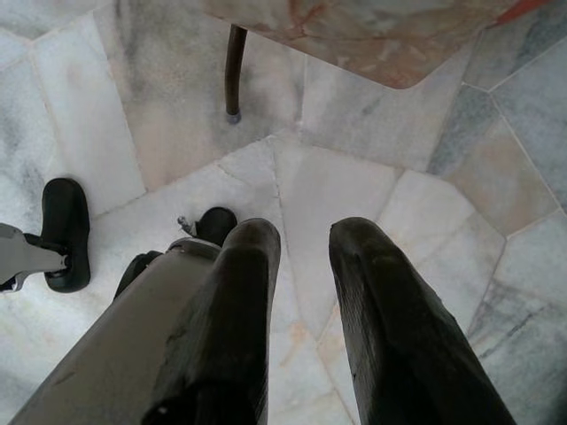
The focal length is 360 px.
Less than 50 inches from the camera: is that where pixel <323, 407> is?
Yes

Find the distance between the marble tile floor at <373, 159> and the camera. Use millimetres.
About 661 millimetres

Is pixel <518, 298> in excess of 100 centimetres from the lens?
No

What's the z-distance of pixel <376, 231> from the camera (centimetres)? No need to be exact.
About 9 centimetres

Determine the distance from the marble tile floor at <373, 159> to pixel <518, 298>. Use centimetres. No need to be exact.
About 40 centimetres

